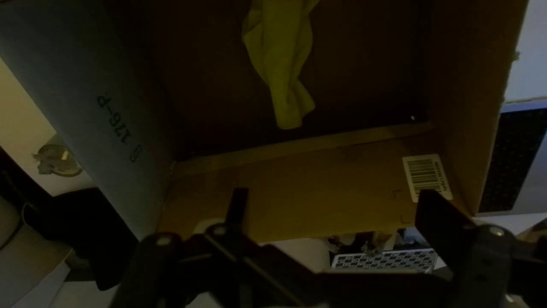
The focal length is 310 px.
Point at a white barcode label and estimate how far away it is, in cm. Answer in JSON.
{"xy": [424, 173], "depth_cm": 43.2}
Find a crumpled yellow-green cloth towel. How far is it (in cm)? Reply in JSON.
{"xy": [279, 55], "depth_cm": 47.7}
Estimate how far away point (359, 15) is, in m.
0.482
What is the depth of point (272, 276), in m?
0.084
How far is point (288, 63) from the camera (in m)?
0.486
